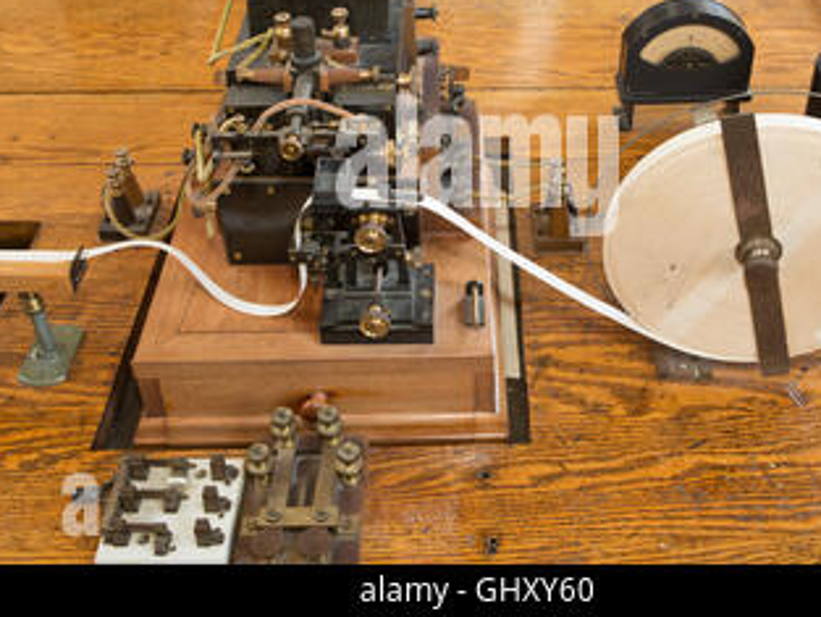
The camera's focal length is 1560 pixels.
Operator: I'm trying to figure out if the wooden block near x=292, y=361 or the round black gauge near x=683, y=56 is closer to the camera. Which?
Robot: The wooden block.
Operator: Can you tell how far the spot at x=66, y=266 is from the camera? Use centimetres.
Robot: 135 centimeters.
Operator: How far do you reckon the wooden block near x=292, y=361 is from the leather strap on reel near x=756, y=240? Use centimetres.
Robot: 41 centimeters.
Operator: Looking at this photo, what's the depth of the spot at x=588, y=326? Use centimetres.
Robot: 148 centimeters.
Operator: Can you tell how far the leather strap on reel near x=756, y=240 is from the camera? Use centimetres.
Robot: 133 centimeters.
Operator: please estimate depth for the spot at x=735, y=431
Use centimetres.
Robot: 138 centimeters.
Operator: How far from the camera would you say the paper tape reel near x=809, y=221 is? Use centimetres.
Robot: 134 centimeters.
